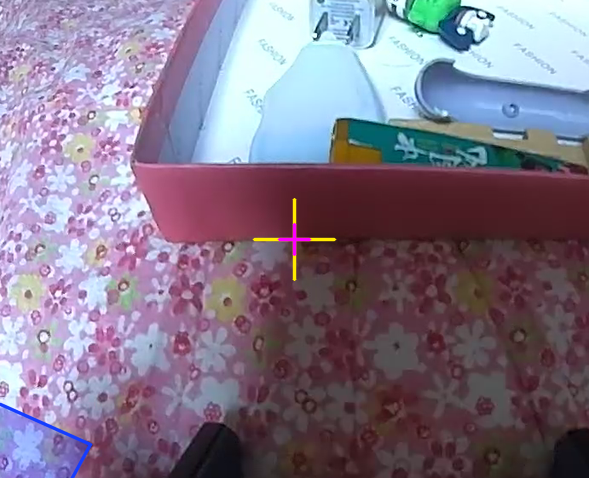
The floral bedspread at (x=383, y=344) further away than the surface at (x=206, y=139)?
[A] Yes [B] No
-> [B] No
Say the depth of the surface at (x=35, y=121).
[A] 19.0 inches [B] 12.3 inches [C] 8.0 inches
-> [C] 8.0 inches
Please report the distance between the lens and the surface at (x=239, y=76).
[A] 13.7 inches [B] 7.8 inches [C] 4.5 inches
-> [B] 7.8 inches
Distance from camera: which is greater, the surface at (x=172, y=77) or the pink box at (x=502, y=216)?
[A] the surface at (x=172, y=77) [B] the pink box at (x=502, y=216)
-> [A] the surface at (x=172, y=77)
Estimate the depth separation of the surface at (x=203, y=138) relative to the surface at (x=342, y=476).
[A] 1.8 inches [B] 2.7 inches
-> [B] 2.7 inches
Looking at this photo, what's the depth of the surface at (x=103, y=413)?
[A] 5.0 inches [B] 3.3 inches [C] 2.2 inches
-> [A] 5.0 inches
